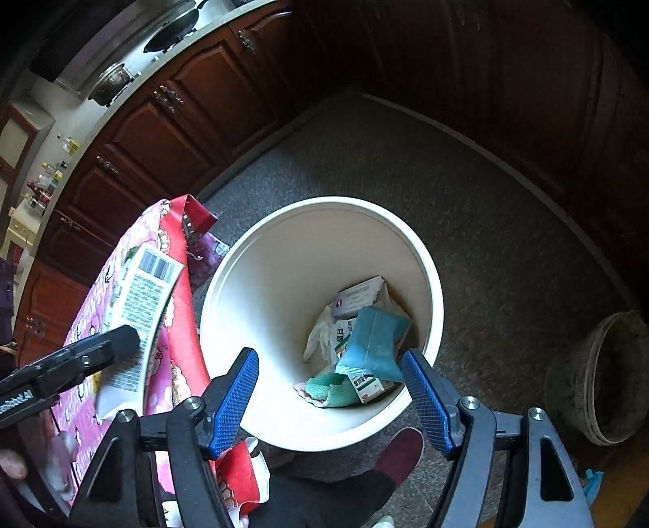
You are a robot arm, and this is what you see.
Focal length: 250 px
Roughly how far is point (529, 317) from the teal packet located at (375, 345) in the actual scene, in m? 0.502 metres
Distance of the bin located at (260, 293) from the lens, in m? 0.359 metres
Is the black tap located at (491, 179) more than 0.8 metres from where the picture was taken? No black tap in view
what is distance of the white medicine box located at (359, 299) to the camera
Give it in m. 0.409 metres
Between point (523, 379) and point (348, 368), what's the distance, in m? 0.501 metres
